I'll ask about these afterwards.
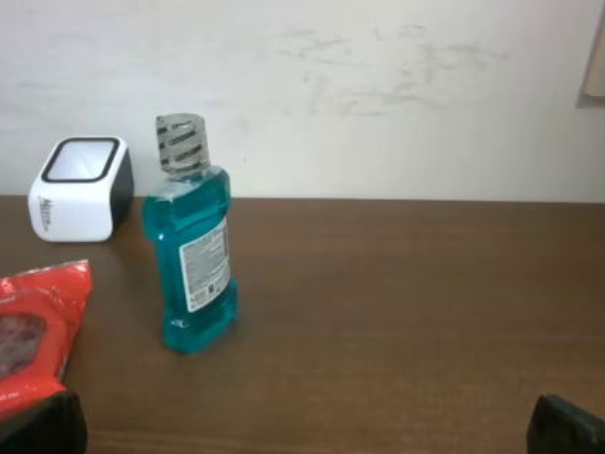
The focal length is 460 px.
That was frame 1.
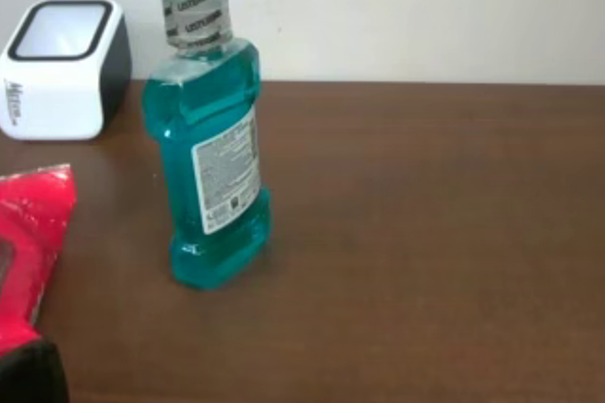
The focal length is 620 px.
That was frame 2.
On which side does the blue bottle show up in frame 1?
left
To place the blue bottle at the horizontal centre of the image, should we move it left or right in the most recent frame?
right
